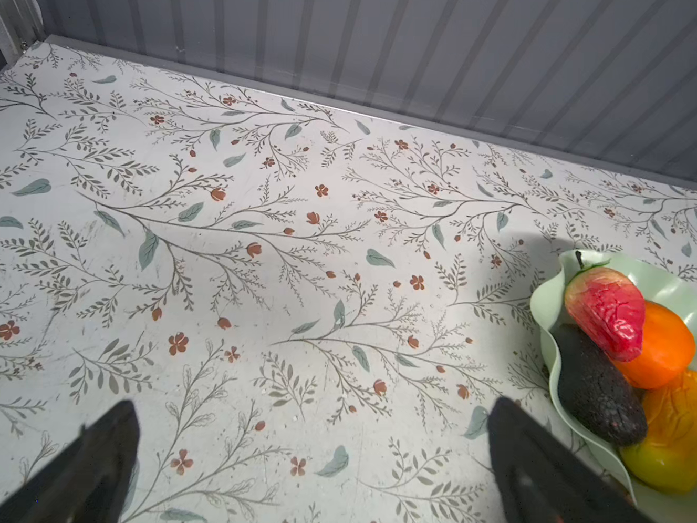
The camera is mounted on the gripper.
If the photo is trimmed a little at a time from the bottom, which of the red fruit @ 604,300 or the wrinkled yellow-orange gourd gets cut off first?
the wrinkled yellow-orange gourd
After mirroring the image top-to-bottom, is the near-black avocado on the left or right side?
right
